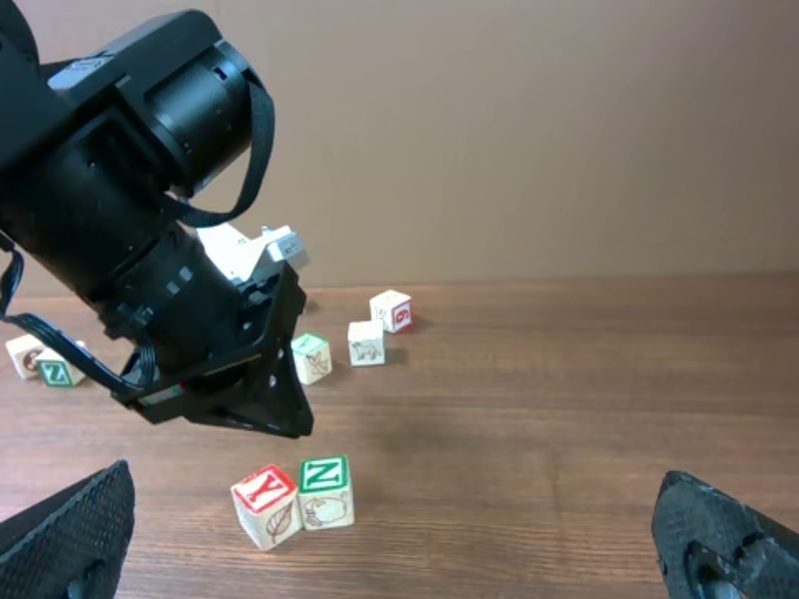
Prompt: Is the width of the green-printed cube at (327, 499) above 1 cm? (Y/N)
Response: Y.

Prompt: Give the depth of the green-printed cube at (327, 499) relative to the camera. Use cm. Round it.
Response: About 32 cm.

